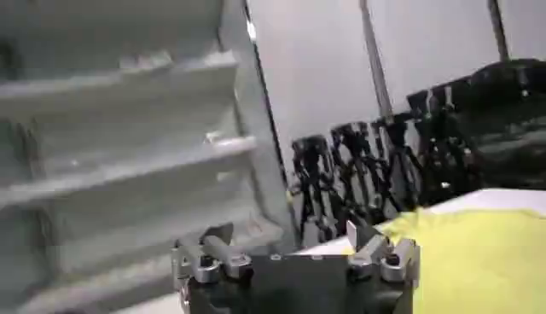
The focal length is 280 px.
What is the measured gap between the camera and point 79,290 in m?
0.912

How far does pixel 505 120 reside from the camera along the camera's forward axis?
1244mm

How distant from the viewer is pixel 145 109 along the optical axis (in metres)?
1.347

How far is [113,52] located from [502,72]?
1929 mm

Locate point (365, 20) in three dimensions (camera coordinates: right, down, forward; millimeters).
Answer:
(628, -964, 1920)

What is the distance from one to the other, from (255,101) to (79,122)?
825 mm

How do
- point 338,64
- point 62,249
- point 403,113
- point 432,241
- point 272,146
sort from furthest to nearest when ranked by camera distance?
point 338,64 → point 403,113 → point 62,249 → point 272,146 → point 432,241

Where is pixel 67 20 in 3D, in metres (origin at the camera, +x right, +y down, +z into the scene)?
(-0.861, -0.584, 1.167)

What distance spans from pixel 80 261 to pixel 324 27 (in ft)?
6.105

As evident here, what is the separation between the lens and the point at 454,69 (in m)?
2.178

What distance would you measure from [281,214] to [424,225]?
556 mm

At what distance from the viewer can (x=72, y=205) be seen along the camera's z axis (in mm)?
1222

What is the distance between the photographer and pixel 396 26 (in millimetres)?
2024

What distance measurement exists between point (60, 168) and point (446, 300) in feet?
4.780

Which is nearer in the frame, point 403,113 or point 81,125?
point 81,125

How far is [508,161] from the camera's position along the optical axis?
1.173 meters

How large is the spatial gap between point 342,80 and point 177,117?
1096 millimetres

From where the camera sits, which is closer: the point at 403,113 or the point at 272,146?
the point at 272,146

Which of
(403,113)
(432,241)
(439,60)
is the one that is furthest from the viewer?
(439,60)

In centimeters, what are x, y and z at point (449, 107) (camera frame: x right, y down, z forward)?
(90.2, -27.1, 143.9)

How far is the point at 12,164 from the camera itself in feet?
3.545

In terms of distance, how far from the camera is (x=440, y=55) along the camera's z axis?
2.143m

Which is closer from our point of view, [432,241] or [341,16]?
[432,241]
